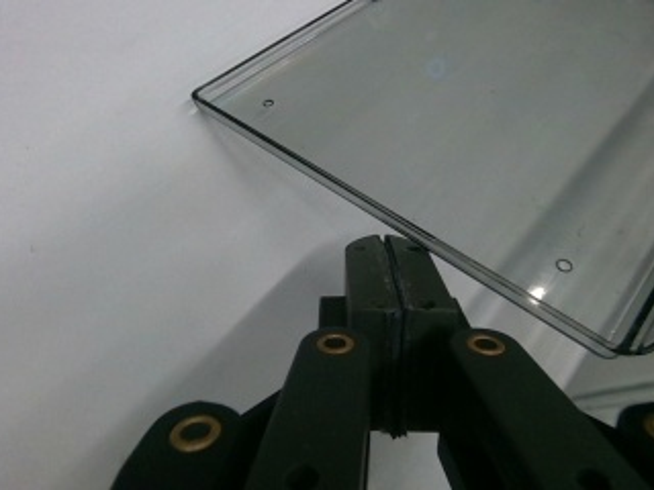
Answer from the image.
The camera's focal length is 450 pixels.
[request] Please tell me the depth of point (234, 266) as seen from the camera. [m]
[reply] 0.118m.
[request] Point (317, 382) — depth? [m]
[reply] 0.061m.
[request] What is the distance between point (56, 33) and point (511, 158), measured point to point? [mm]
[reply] 152mm.
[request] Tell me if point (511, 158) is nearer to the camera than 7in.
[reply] Yes.
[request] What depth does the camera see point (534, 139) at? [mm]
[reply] 149mm.
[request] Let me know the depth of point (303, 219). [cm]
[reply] 12.6cm.
